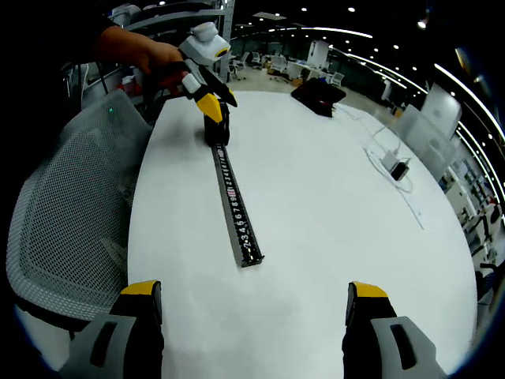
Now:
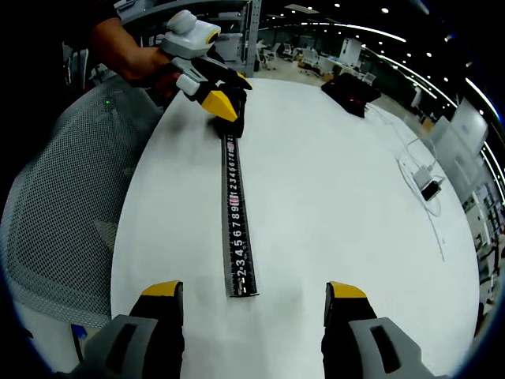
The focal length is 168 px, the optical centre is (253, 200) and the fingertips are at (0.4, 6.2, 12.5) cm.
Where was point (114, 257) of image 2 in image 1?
[129, 264]
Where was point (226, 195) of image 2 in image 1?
[224, 191]
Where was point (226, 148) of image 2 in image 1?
[217, 154]
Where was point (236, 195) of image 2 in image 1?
[232, 189]
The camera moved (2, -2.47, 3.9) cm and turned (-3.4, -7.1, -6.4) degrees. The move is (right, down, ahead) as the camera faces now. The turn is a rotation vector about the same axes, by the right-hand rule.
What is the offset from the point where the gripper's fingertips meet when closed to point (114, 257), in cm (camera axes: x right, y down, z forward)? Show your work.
Same point in image 1: (129, 264)
Lens distortion: too large to triangulate
Depth ≈ 13.8 cm
Right of the camera ≈ -16.3 cm
Down from the camera ≈ 6.6 cm
Offset = (right, down, depth) − fingertips = (-16.3, 6.6, 13.8) − (0.4, 6.2, 12.5) = (-16.7, 0.4, 1.3) cm
Would the fingertips close on that exact spot? no
